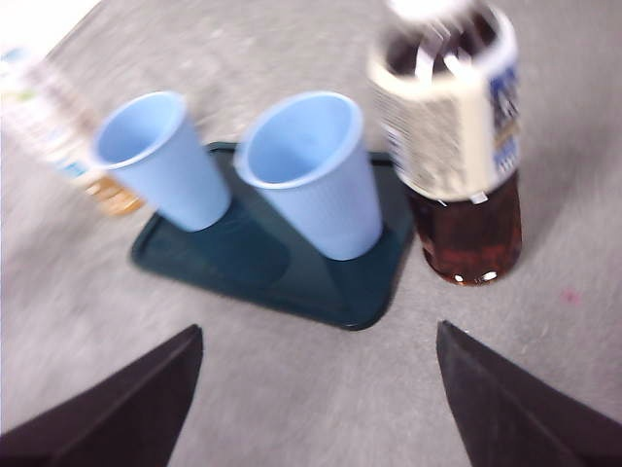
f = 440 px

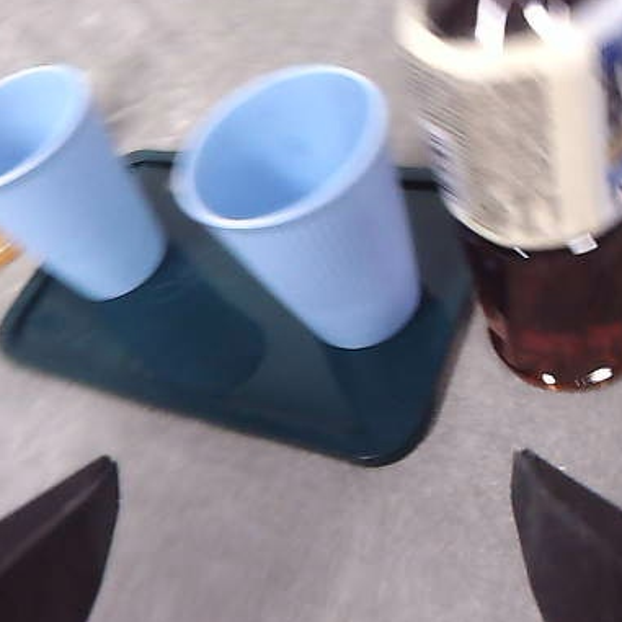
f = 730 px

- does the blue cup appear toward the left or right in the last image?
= left
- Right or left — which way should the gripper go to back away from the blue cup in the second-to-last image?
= right
